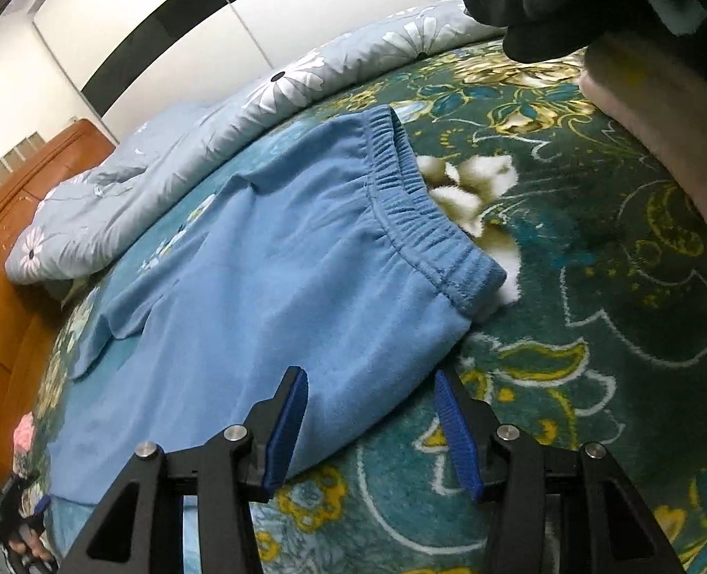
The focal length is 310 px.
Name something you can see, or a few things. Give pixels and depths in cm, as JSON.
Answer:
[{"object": "green floral blanket", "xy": [597, 301], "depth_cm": 10.1}, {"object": "pale blue quilt", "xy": [167, 184], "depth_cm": 53.8}]

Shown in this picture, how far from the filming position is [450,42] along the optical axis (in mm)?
392

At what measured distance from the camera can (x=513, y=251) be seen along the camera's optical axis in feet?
0.45

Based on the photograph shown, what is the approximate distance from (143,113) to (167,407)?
6.300ft

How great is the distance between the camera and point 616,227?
112 mm

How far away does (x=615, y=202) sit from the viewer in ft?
0.39

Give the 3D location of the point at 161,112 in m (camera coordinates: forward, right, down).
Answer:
(1.145, -0.962, -0.869)

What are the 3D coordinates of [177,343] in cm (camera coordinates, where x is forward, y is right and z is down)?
(19.7, -12.9, 4.0)

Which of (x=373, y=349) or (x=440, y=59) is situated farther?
(x=440, y=59)

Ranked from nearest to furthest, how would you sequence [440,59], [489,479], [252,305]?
[489,479] → [252,305] → [440,59]

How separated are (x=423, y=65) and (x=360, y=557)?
565 mm

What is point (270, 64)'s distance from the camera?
1315 mm

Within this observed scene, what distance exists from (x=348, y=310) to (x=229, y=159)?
0.52 meters

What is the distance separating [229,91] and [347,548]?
1870 millimetres

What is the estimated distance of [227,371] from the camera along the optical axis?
16.3 centimetres

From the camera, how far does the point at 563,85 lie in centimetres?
20.7

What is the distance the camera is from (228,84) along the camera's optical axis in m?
1.33

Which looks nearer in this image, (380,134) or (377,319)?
(377,319)
